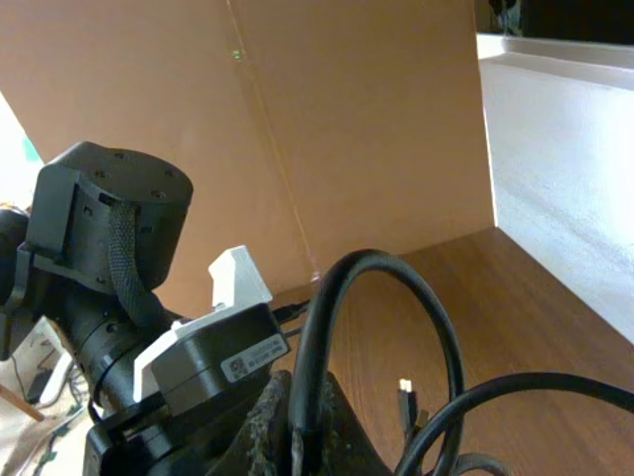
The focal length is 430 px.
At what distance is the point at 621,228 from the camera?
1.925ft

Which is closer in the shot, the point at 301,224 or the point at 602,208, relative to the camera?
the point at 602,208

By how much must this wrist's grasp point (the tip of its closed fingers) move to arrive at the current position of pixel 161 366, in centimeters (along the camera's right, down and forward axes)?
(-6.3, 2.0, 8.5)

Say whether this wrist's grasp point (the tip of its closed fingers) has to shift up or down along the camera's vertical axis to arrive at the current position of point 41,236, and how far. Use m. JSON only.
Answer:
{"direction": "up", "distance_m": 0.036}

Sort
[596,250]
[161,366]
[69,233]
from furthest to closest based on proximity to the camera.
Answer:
[596,250] > [69,233] > [161,366]

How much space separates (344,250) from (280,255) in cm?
13.9

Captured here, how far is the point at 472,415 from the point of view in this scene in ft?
1.98

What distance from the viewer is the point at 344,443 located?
62 mm

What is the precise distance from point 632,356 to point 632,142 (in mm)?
308

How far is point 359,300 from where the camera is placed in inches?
34.68

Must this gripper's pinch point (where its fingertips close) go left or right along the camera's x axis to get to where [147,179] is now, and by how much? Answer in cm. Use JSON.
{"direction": "left", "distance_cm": 8.8}

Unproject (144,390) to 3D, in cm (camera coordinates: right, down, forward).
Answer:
(-7.9, 7.0, 19.3)

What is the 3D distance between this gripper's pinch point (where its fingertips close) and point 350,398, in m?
0.63

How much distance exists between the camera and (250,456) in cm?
5.9

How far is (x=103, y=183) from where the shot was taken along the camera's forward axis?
0.672ft

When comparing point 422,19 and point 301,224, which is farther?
point 301,224

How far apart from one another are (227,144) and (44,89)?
312 mm

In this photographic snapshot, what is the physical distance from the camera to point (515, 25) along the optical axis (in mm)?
824

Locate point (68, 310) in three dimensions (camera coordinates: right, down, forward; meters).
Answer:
(-0.140, 0.041, 0.237)

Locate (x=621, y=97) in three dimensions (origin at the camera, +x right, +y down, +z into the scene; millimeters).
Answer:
(367, -170, 520)

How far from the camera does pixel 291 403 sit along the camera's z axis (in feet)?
0.24

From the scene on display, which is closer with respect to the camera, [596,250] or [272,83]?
[596,250]

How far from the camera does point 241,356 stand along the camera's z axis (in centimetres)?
16.9

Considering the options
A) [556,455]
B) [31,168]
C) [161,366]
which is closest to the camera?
[161,366]

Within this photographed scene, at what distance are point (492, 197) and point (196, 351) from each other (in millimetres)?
916

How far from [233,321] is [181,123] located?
2.200ft

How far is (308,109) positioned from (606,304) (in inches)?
23.21
